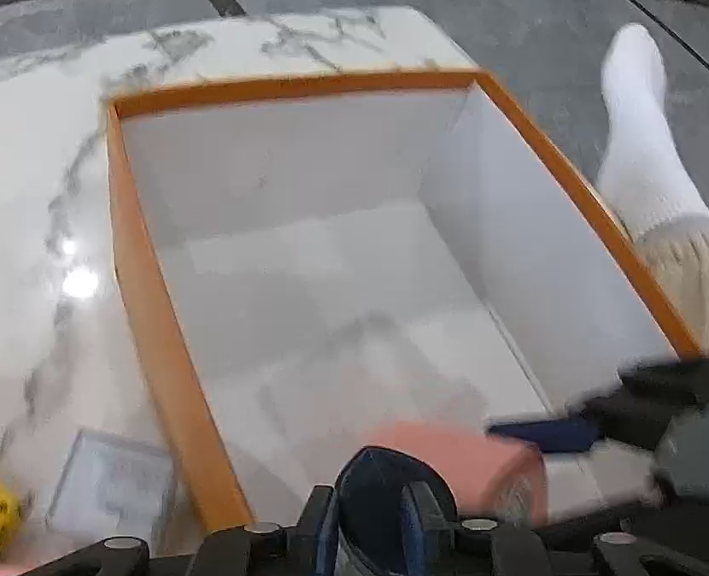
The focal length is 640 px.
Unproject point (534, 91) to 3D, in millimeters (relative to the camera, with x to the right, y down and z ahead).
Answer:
(413, -462, 1399)

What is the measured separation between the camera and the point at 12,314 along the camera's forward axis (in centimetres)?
30.1

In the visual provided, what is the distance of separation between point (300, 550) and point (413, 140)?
1.021ft

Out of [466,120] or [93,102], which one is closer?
[466,120]

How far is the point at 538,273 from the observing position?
0.351 m

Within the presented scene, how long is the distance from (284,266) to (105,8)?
113.7cm

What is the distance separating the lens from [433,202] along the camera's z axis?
0.420 meters

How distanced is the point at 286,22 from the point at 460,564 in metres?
0.527

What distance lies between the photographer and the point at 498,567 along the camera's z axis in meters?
0.083

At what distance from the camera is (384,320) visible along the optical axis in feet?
1.173

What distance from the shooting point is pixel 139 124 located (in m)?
0.274

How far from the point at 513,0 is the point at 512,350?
5.394 ft

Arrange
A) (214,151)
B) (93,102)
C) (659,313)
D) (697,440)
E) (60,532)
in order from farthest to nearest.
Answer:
(93,102), (214,151), (659,313), (60,532), (697,440)

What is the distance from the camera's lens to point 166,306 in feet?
0.667

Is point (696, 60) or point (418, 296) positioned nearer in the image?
point (418, 296)

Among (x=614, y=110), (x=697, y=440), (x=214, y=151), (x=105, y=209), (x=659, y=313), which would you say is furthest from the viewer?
(x=614, y=110)

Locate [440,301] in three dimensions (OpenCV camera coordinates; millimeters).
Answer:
(51, 8, 376)

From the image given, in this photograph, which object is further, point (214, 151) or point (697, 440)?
point (214, 151)

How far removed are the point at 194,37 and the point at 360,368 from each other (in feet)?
1.063

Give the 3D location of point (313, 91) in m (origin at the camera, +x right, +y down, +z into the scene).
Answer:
(-0.021, -0.099, 0.310)

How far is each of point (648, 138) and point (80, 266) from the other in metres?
0.430

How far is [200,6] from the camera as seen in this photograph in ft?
4.180

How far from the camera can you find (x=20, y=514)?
0.235m
